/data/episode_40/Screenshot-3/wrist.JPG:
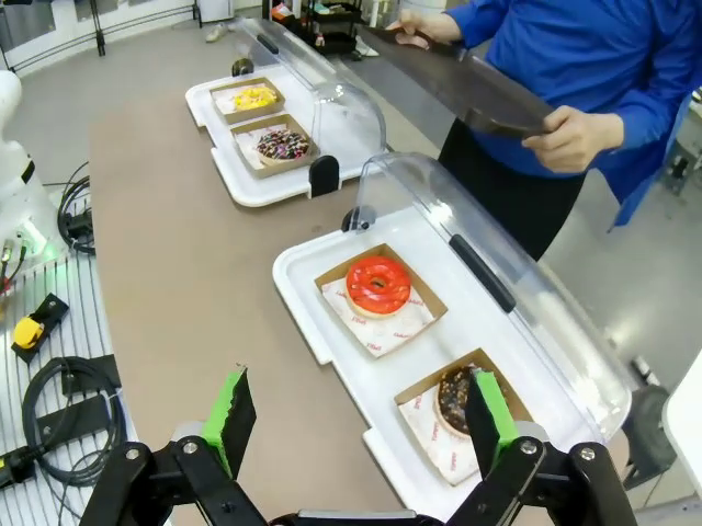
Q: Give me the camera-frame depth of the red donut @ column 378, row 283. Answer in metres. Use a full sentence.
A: Seen from the camera, the red donut @ column 378, row 283 lies at a depth of 0.56 metres.
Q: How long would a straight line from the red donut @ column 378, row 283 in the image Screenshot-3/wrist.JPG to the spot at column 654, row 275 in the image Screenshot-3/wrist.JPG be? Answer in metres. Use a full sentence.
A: The red donut @ column 378, row 283 in the image Screenshot-3/wrist.JPG and the spot at column 654, row 275 in the image Screenshot-3/wrist.JPG are 2.30 metres apart.
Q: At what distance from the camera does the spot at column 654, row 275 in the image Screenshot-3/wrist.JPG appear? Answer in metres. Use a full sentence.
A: From where the picture was taken, the spot at column 654, row 275 in the image Screenshot-3/wrist.JPG is about 1.95 metres away.
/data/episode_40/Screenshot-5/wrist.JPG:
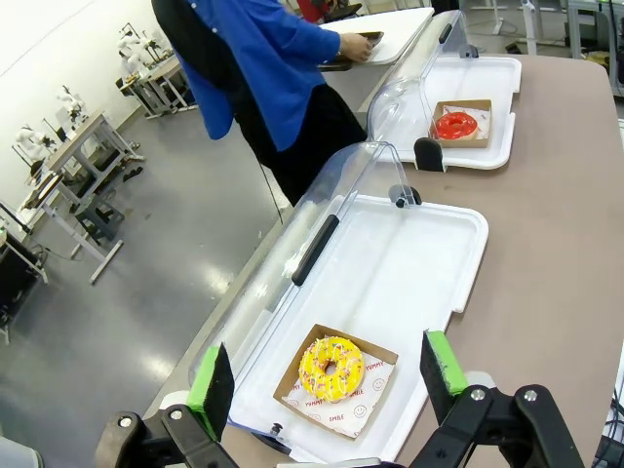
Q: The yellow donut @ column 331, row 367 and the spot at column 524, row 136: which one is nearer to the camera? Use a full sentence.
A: The yellow donut @ column 331, row 367 and the spot at column 524, row 136 differ in depth, and the closer of them is the yellow donut @ column 331, row 367.
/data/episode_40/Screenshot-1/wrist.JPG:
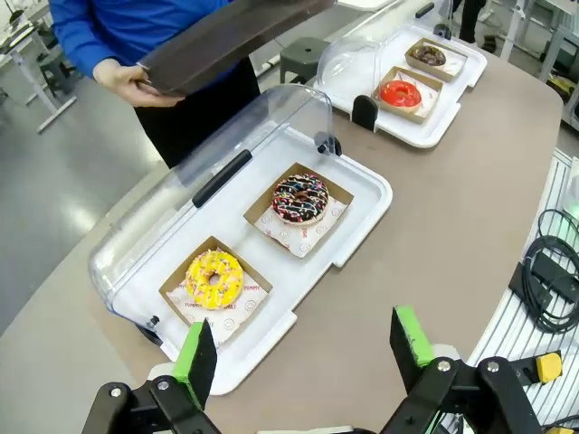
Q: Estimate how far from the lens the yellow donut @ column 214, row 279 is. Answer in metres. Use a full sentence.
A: From where the picture was taken, the yellow donut @ column 214, row 279 is about 0.51 metres away.
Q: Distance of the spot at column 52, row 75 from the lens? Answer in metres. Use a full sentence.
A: The spot at column 52, row 75 sits 2.57 metres from the camera.
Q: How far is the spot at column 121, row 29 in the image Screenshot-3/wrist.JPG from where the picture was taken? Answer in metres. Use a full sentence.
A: The distance from the camera to the spot at column 121, row 29 in the image Screenshot-3/wrist.JPG is 2.92 metres.
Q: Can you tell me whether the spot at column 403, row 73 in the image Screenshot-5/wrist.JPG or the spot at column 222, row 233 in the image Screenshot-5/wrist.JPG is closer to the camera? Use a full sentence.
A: Comparing how far the spot at column 403, row 73 in the image Screenshot-5/wrist.JPG and the spot at column 222, row 233 in the image Screenshot-5/wrist.JPG are from the camera, the nearer is the spot at column 403, row 73 in the image Screenshot-5/wrist.JPG.
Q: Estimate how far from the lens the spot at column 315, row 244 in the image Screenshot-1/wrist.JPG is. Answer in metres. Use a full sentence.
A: Along the camera's viewing axis, the spot at column 315, row 244 in the image Screenshot-1/wrist.JPG is 0.53 metres out.
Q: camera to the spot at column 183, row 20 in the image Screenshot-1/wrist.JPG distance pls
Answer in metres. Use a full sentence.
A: The estimated depth of the spot at column 183, row 20 in the image Screenshot-1/wrist.JPG from the camera is 0.58 metres.
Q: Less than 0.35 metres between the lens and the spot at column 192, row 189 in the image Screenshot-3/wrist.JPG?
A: no
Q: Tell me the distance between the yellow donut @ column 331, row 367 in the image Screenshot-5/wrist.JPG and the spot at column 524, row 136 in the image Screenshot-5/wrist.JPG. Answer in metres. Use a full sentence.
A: The real-world distance between the yellow donut @ column 331, row 367 in the image Screenshot-5/wrist.JPG and the spot at column 524, row 136 in the image Screenshot-5/wrist.JPG is approximately 0.59 metres.
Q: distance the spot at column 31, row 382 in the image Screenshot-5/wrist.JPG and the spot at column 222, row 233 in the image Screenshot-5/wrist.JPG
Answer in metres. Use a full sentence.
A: The spot at column 31, row 382 in the image Screenshot-5/wrist.JPG and the spot at column 222, row 233 in the image Screenshot-5/wrist.JPG are 2.30 metres apart.
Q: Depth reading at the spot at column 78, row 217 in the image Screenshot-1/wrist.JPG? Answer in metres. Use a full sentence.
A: Measured from the camera, the spot at column 78, row 217 in the image Screenshot-1/wrist.JPG is 1.80 metres away.
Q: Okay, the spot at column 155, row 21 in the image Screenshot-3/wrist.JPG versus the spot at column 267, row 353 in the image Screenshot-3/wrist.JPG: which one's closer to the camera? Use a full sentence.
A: Between the spot at column 155, row 21 in the image Screenshot-3/wrist.JPG and the spot at column 267, row 353 in the image Screenshot-3/wrist.JPG, the one closer to the camera is the spot at column 267, row 353 in the image Screenshot-3/wrist.JPG.
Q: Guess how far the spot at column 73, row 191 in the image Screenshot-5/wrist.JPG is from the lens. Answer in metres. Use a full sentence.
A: The camera's distance to the spot at column 73, row 191 in the image Screenshot-5/wrist.JPG comes out to 4.09 metres.
